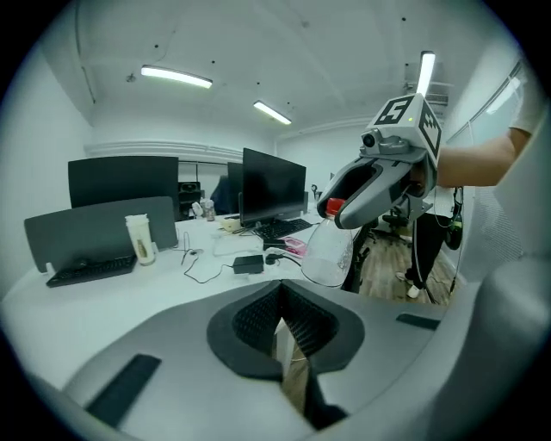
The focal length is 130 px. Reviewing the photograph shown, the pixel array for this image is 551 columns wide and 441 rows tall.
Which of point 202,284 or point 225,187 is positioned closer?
point 202,284

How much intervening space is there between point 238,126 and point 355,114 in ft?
10.545

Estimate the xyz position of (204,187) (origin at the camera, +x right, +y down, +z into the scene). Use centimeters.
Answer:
(-201.1, -82.6, 327.1)

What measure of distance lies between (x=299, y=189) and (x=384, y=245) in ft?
8.269

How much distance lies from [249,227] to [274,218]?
186mm

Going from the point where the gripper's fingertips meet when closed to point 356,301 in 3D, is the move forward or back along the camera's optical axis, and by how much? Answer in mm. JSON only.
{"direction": "back", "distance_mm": 53}

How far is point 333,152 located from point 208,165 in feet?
11.338

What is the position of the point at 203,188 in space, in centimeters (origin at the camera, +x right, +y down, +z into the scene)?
(-202.8, -80.0, 325.7)

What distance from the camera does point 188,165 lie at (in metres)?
2.851

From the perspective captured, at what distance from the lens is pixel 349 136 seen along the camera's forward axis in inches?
112.32

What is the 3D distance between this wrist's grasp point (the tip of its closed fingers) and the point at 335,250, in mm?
63

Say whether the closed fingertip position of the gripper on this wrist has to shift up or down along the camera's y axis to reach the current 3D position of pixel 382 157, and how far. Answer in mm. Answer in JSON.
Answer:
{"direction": "up", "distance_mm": 128}

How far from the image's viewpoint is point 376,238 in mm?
2625

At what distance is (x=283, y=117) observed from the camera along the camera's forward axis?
8.784 feet

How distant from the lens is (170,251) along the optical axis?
0.498 meters

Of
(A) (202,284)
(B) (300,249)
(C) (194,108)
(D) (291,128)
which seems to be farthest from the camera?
(D) (291,128)

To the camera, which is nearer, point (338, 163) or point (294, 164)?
point (294, 164)

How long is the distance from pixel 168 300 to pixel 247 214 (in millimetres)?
477

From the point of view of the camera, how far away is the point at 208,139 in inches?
104.41

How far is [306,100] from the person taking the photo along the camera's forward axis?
8.493 ft

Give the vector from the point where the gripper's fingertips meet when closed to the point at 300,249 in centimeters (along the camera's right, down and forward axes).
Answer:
(8.9, 7.9, 41.3)

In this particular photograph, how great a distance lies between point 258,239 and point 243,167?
0.378 metres

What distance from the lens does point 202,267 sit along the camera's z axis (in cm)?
41.5

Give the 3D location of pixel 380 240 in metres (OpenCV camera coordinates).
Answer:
(2.321, 0.533, 2.477)

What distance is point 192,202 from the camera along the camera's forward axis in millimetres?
2345

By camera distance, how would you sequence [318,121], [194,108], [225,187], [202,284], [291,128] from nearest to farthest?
[202,284]
[225,187]
[194,108]
[318,121]
[291,128]

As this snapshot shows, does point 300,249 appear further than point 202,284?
Yes
